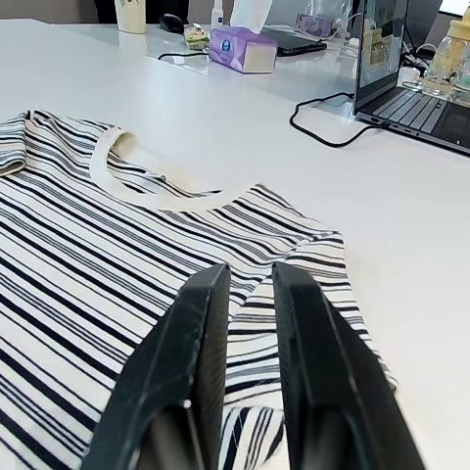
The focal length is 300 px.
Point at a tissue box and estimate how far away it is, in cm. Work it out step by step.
Pixel: (247, 51)
Opposite edges: (209, 47), (275, 53)
Size in the image = sqrt((275 - 209)^2 + (53 - 47)^2) = 66 px
Actual size: about 14.6 cm
Depth = focal length * actual size / size in the image = 300 * 14.6 / 66 = 66.4 cm
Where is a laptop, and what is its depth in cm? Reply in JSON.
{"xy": [416, 115], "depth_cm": 55.7}
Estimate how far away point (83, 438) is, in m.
0.12
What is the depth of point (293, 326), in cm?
6.7
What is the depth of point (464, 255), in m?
0.27
